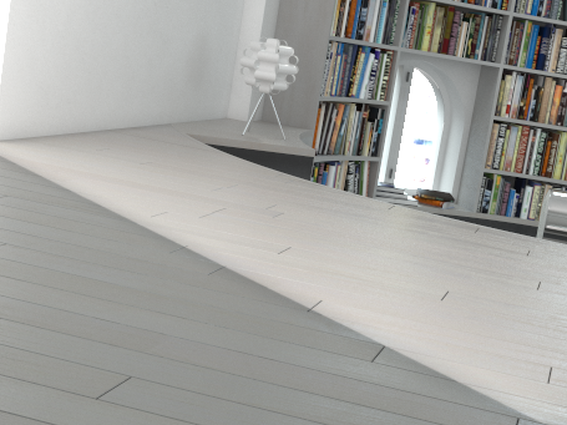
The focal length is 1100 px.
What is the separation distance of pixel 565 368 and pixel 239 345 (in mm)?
705

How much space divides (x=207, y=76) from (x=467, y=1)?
2.47m

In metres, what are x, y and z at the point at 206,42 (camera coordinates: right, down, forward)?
(-0.42, -0.93, 6.11)

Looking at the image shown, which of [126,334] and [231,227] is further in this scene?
[231,227]

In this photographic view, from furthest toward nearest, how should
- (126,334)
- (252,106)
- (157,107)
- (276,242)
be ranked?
(252,106) → (157,107) → (276,242) → (126,334)

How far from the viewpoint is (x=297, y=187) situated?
14.0ft

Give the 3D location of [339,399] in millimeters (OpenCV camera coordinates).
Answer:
(96, 318, 1885)

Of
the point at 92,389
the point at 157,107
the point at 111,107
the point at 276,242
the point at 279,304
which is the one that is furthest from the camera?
the point at 157,107

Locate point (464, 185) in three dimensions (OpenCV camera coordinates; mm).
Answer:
(1374, -208, 8330)

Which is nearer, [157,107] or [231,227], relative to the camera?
[231,227]

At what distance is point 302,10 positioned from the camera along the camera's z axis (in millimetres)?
6761

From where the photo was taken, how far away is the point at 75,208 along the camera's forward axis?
3173 millimetres

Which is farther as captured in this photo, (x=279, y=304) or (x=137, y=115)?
(x=137, y=115)

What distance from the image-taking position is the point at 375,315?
2488 millimetres

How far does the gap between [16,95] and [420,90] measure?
24.3 metres

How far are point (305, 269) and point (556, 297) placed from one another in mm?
712

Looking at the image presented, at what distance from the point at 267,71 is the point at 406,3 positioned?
6.65ft

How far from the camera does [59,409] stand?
165 cm

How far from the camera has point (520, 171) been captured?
8.13 meters

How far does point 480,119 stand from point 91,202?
17.5 feet

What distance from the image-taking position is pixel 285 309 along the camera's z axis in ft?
7.95

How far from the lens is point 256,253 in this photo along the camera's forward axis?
2.95 m

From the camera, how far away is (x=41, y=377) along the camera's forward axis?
178 centimetres
